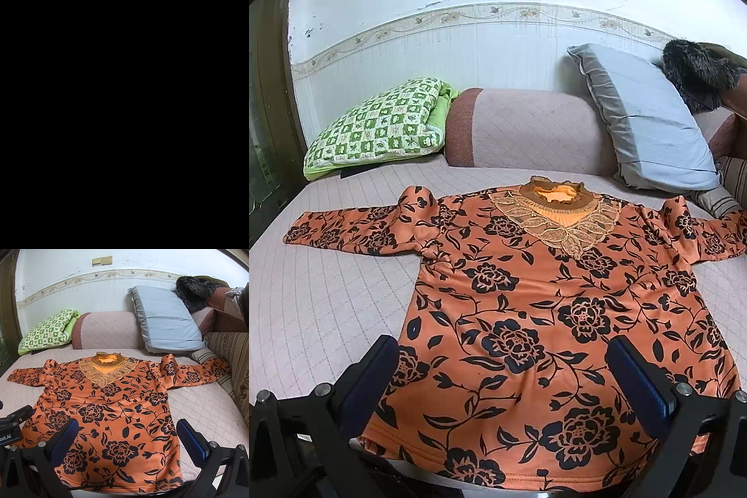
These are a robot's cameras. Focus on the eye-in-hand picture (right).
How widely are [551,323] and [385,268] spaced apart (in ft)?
0.883

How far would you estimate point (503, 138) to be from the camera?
65.1cm

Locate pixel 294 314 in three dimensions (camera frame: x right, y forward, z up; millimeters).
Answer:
(-334, 286, -101)

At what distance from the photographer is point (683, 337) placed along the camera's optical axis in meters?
0.249

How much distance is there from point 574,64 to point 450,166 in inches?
23.90

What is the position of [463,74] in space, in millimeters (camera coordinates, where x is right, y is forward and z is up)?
(-137, 774, 682)

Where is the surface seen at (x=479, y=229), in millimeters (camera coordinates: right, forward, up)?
(-33, 423, 34)

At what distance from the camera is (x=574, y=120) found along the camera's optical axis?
0.615m

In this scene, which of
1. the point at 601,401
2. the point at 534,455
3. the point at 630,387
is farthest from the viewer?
the point at 601,401

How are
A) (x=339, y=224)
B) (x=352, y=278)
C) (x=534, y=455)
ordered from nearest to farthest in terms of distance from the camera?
(x=534, y=455) < (x=352, y=278) < (x=339, y=224)

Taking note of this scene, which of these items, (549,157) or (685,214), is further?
(549,157)

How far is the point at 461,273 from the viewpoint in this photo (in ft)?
1.123

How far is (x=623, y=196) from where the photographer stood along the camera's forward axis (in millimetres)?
556

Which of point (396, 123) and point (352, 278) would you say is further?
point (396, 123)

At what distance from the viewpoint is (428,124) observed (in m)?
0.619

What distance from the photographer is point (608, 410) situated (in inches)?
7.65

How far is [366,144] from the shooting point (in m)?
0.595

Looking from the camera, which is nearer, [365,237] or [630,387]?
[630,387]

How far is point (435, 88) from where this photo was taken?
67.4 centimetres

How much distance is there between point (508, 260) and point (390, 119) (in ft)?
1.836

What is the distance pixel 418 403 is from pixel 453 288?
161 millimetres

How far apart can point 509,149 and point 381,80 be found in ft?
2.414

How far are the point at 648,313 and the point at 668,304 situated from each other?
0.044 m
